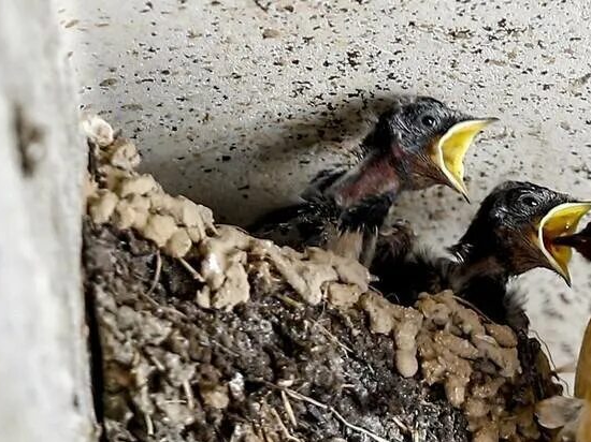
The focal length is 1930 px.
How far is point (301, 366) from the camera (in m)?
0.456
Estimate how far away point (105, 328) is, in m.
0.396
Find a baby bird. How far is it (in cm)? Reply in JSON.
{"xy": [377, 179], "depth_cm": 50.9}
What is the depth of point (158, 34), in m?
0.468
